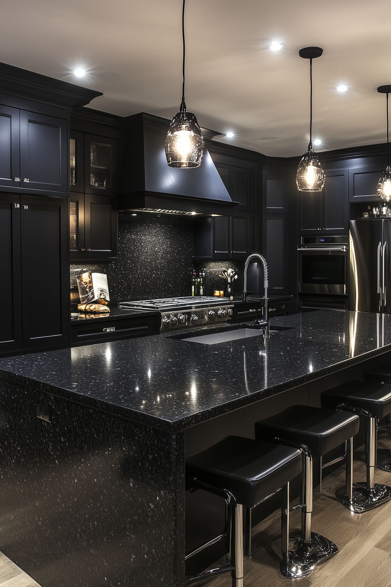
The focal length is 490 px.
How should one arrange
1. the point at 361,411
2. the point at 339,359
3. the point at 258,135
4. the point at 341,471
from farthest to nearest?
the point at 258,135
the point at 341,471
the point at 361,411
the point at 339,359

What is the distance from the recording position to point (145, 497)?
1494mm

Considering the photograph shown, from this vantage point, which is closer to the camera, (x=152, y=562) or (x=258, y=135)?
(x=152, y=562)

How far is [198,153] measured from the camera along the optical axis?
2407 mm

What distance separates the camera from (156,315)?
4.45 metres

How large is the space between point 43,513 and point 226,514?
0.72 meters

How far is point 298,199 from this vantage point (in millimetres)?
6264

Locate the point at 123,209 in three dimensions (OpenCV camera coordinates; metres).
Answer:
(-0.68, -0.78, 4.62)

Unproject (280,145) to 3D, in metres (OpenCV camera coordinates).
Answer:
(0.98, -1.70, 5.67)

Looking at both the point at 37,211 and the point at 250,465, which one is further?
the point at 37,211

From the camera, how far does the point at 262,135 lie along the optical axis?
519 centimetres

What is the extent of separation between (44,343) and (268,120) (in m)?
2.88

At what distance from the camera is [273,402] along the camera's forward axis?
2.49 metres

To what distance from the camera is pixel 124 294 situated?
504 centimetres

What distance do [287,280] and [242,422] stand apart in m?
4.30

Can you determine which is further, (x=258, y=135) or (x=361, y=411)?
(x=258, y=135)

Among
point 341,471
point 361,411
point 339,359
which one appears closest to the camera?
point 339,359

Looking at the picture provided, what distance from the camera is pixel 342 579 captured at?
1987mm

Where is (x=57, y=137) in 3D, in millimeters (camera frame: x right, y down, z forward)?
(-1041, -1176, 3726)

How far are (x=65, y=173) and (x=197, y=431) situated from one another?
2.52 m

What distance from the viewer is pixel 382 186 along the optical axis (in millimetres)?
3971

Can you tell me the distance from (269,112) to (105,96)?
1456mm

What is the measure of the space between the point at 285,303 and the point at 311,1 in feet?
13.4
